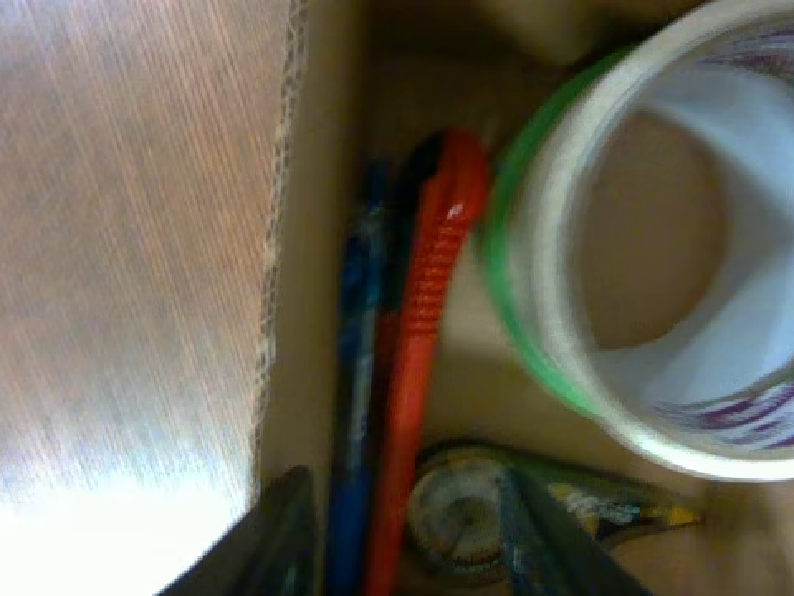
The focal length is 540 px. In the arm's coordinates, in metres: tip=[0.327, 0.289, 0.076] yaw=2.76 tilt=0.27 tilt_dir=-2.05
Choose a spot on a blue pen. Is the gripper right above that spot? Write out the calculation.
Blue pen: pixel (366, 247)
Going straight down, the gripper lands at: (405, 397)
Gap right in the picture ≈ -0.010 m
Gap up in the picture ≈ 0.039 m
Picture right, in the arm's axes = (cos(yaw), sin(yaw)) = (cos(2.76), sin(2.76)) = (-0.928, 0.372)
Picture up, in the arm's axes = (-sin(yaw), cos(yaw)) = (-0.372, -0.928)
Move = gap right * picture right + gap up * picture up = -0.010 * (-0.928, 0.372) + 0.039 * (-0.372, -0.928) = (-0.005, -0.040) m
Target = tip + move = (0.327, 0.289) + (-0.005, -0.040) = (0.322, 0.249) m
Length of the move = sqrt((-0.005)^2 + (-0.040)^2) = 0.040 m
Lined up (within 0.02 m)? 0.040 >= 0.02, so no
